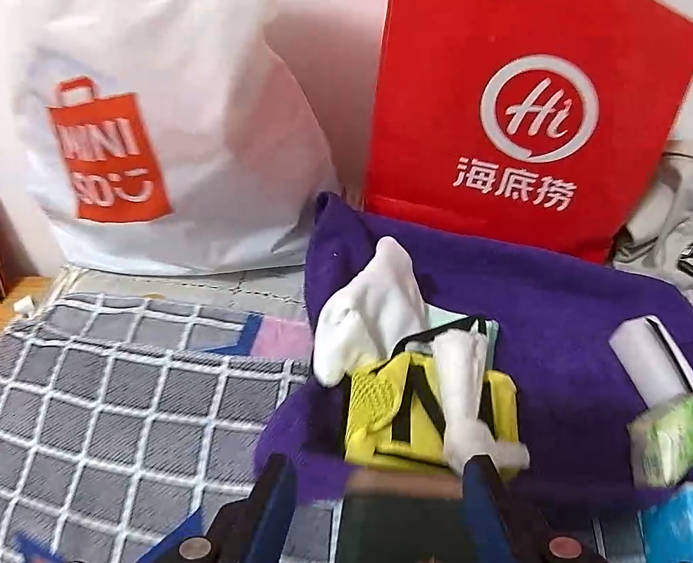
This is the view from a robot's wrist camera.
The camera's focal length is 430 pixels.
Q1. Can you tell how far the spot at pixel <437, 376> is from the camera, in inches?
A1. Roughly 9.2 inches.

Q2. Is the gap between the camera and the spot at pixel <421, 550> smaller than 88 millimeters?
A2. No

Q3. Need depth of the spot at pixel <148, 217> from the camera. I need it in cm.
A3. 25.9 centimeters, roughly.

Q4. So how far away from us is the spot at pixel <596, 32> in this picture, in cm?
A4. Estimated at 21.9 centimeters.

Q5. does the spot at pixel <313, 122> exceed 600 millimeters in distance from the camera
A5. No

